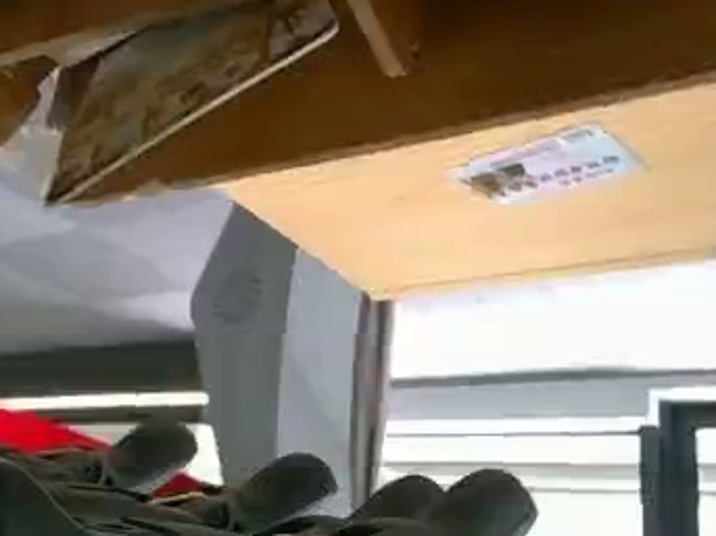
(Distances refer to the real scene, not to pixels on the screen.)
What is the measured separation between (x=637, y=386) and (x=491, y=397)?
56.3 centimetres

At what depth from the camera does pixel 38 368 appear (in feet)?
13.018

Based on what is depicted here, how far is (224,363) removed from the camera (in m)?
1.381

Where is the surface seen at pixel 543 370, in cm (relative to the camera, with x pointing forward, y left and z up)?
(351.6, -70.0, -39.2)

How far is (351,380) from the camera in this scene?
4.904 ft

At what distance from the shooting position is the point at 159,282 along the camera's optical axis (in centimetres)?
296.8

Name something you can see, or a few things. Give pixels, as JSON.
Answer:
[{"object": "card", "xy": [191, 84]}]

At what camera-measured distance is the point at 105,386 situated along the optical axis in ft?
12.268

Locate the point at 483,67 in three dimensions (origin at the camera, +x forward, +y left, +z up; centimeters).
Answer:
(16.9, -2.3, 3.7)

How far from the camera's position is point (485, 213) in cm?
52.7

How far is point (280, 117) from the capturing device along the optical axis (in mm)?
189

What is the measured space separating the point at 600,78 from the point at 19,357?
4233 millimetres

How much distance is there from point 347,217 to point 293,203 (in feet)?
0.117

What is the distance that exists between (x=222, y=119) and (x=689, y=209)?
0.366 m

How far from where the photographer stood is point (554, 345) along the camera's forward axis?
3.224m
